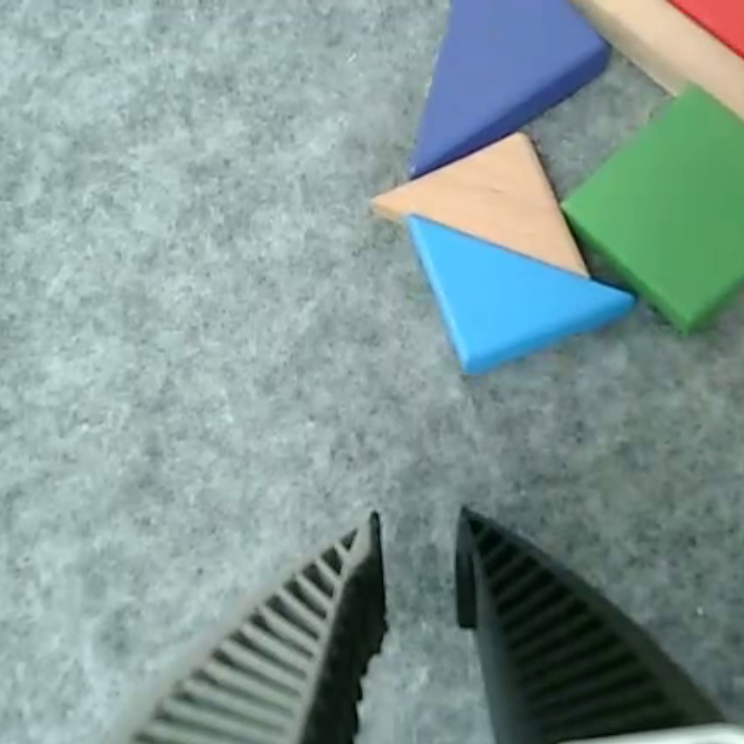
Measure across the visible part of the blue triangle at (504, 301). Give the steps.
Physical size ≈ 2.4 cm
Endpoints: (479, 372), (522, 255)
Apparent size = √((522 - 479)² + (372 - 255)²) = 125 px
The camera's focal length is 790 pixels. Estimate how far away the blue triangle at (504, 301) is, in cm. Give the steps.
Depth = focal length × physical size / apparent size = 790 × 2.4 / 125 = 15.2 cm
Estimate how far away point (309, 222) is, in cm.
16.8
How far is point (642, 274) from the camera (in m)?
0.144
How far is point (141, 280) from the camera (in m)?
0.172
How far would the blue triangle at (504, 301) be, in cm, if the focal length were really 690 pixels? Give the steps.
Depth = focal length × physical size / apparent size = 690 × 2.4 / 125 = 13.2 cm
